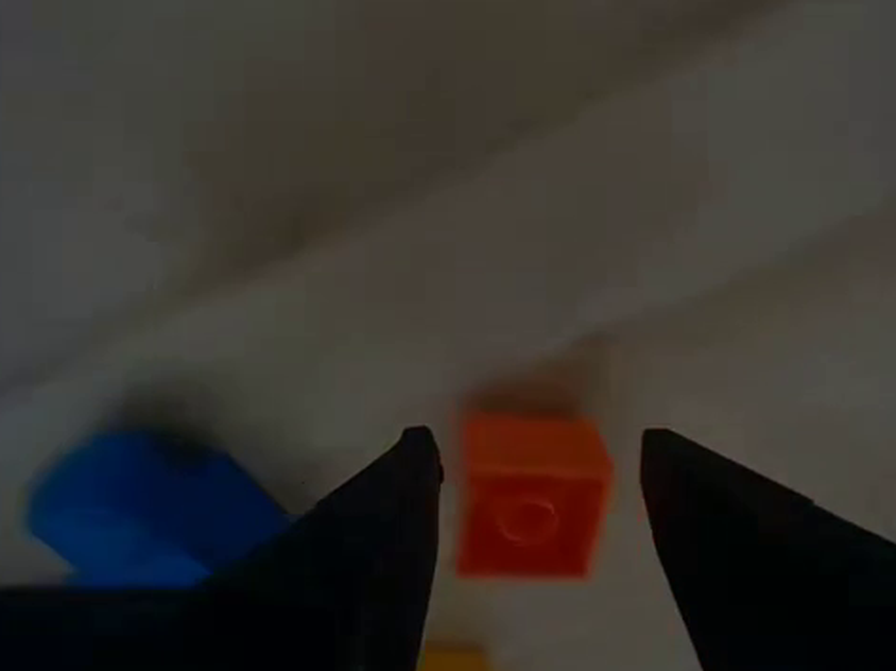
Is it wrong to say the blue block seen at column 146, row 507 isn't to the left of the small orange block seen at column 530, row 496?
Yes
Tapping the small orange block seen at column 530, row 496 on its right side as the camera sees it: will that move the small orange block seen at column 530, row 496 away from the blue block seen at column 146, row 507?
No
